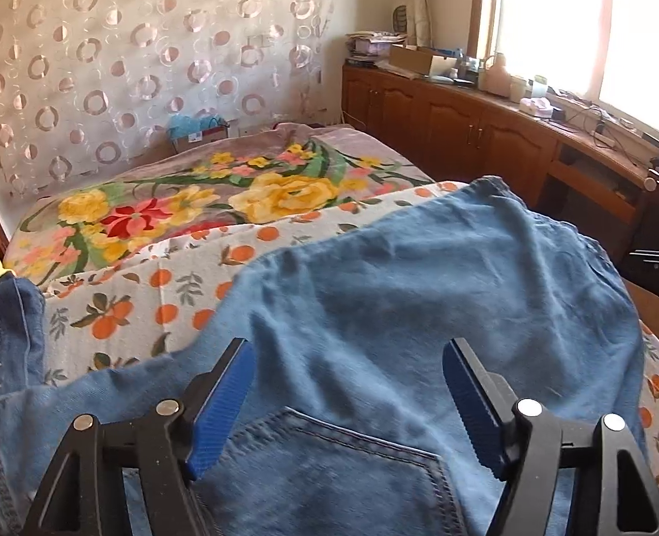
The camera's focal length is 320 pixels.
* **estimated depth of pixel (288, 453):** 12 cm
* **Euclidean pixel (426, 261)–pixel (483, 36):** 185 cm
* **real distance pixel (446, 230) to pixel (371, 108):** 179 cm
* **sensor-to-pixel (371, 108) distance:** 177 cm
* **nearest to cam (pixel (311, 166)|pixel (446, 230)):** pixel (446, 230)
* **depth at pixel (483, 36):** 128 cm
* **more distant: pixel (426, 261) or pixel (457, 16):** pixel (457, 16)
